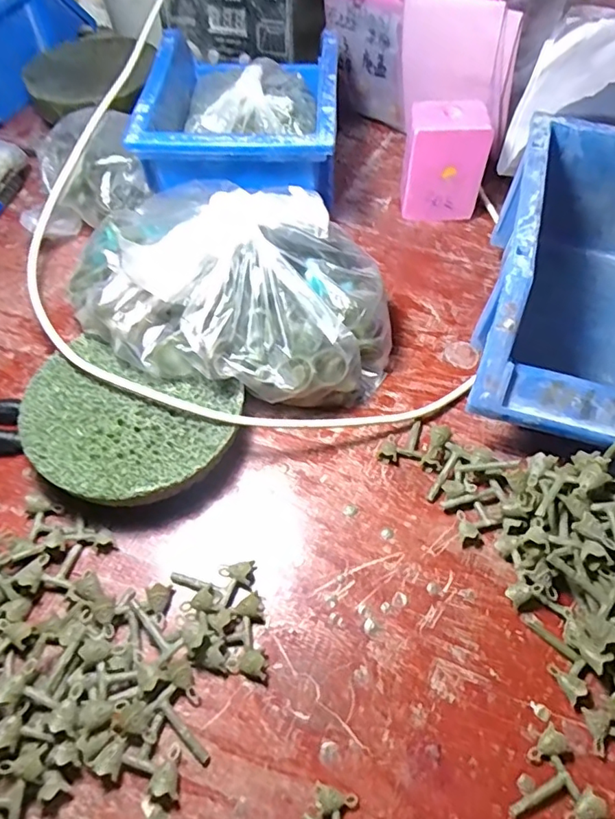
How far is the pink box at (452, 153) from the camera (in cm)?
36.4
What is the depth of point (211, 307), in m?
0.255
